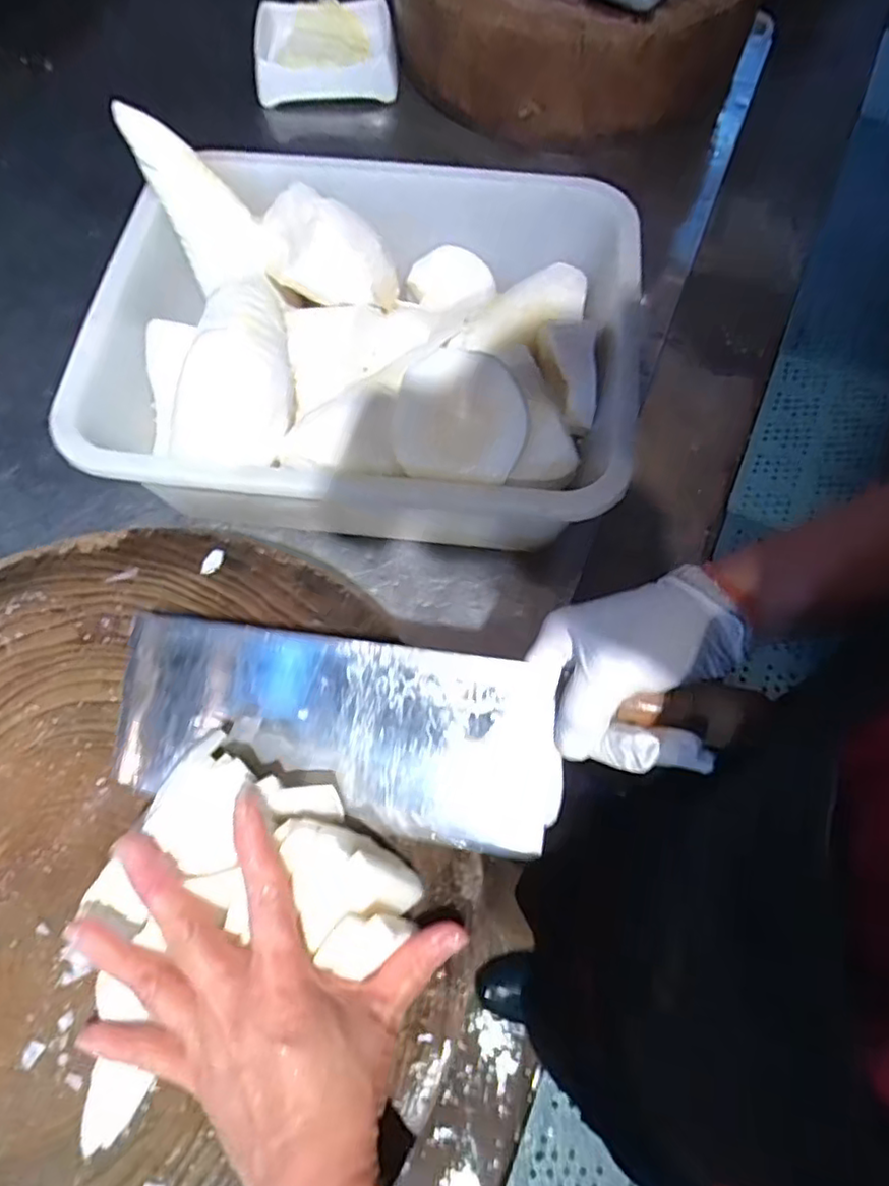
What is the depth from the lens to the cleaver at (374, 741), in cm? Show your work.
Edge pixels: (119, 713), (569, 774)
Actual span across the view ≈ 25.5 cm
Span in pixels = √((569 − 119)² + (774 − 713)²) = 454 px
Focal length ≈ 660 px
Distance = focal length × actual span ÷ span in pixels = 660 × 25.5 ÷ 454 = 37.1 cm
